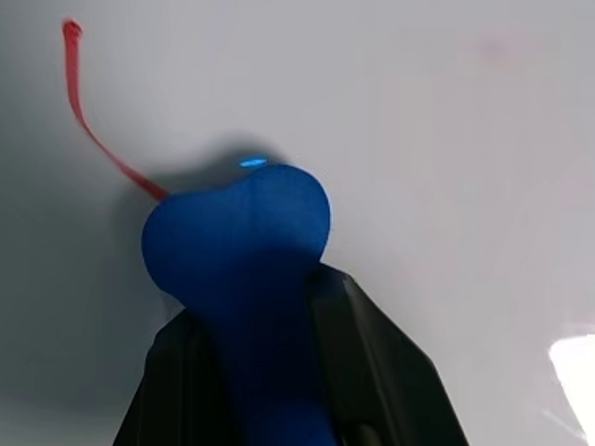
1. In this image, is the spot at pixel (296,243) over 6 cm away from the camera? (Y/N)
Y.
2. In this image, is the eraser located at (236,294) over 20 cm away from the camera? (Y/N)
N.
3. In this image, is the spot at pixel (384,21) over 31 cm away from the camera? (Y/N)
N.
4. In this image, is the spot at pixel (109,143) over 8 cm away from the camera? (Y/N)
Y.
5. In this image, is the spot at pixel (76,197) over 7 cm away from the camera? (Y/N)
Y.
6. In this image, is the spot at pixel (126,42) over 35 cm away from the camera? (Y/N)
N.
